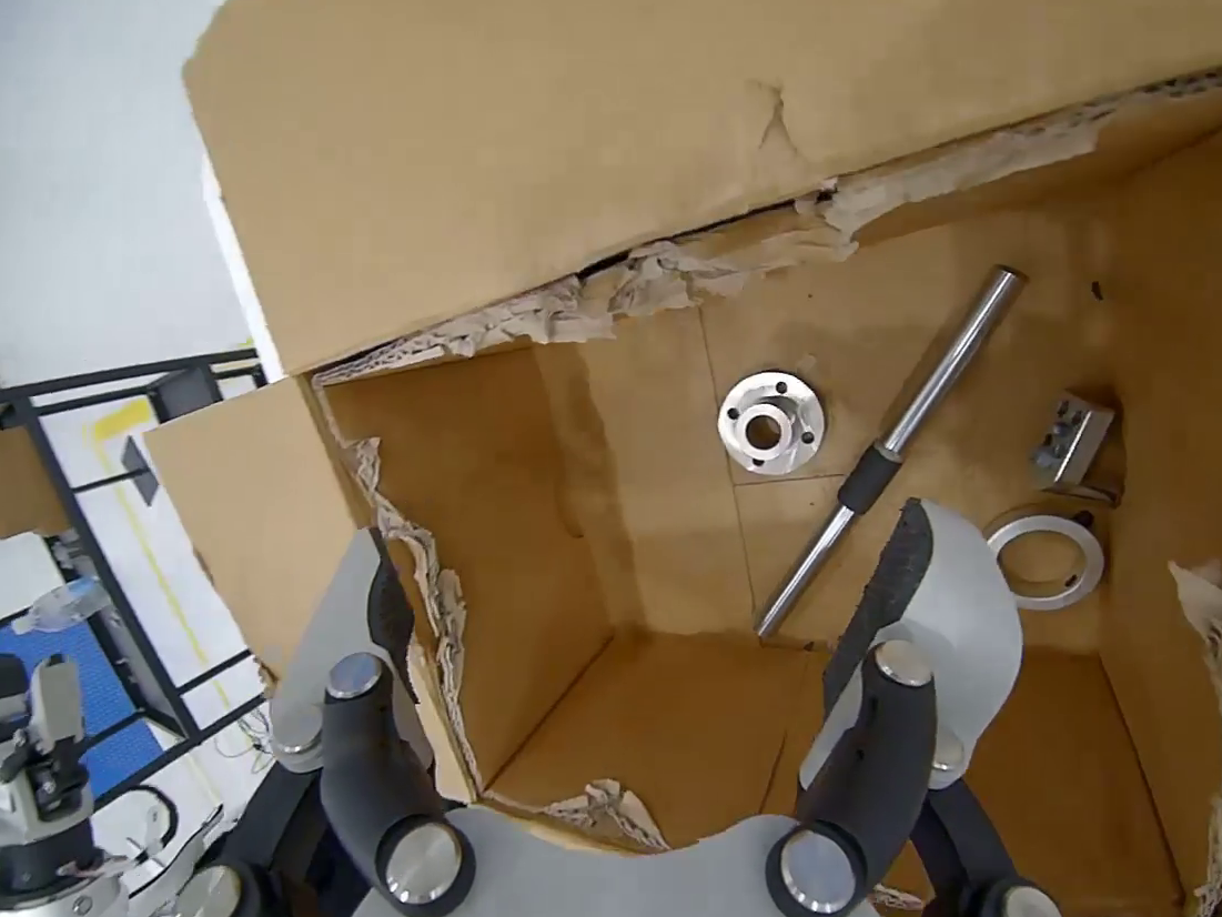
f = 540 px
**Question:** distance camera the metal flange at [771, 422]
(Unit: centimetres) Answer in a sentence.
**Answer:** Relative to the camera, the metal flange at [771, 422] sits at a depth of 28.5 cm.

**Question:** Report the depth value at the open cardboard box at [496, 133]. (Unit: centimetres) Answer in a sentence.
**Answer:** The open cardboard box at [496, 133] sits 13.7 cm from the camera.

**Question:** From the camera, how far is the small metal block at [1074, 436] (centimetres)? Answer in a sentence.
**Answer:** Relative to the camera, the small metal block at [1074, 436] sits at a depth of 20.9 cm.

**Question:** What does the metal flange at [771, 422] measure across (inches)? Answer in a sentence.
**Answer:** The real-world width of the metal flange at [771, 422] is close to 2.3 in.

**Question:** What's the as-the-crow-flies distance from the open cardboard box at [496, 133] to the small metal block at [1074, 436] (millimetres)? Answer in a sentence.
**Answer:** A straight line from the open cardboard box at [496, 133] to the small metal block at [1074, 436] would be 241 mm long.

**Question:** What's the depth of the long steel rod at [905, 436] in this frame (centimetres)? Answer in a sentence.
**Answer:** From the viewpoint of this photo, the long steel rod at [905, 436] is 25.0 cm away.

